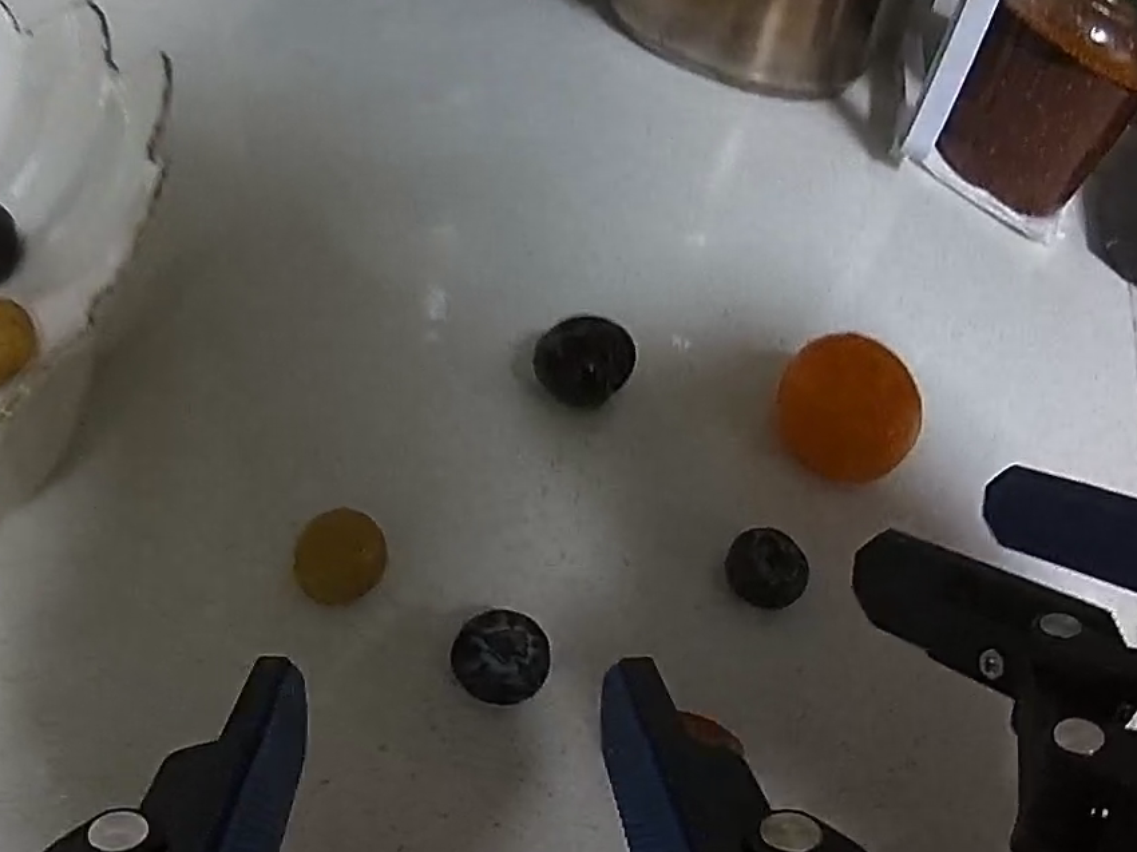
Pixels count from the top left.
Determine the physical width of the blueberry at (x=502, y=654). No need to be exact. Looks like 2 cm.
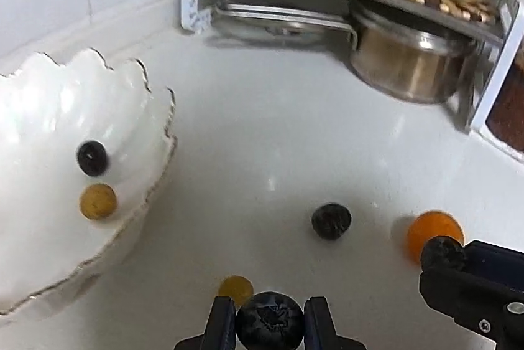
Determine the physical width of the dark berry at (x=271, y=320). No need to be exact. Looks like 2 cm.
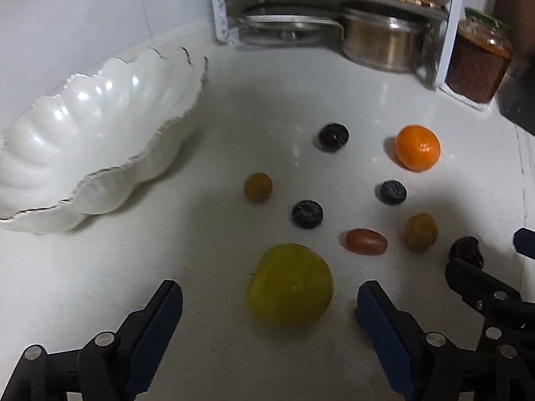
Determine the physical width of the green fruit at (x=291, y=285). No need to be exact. Looks like 4 cm.
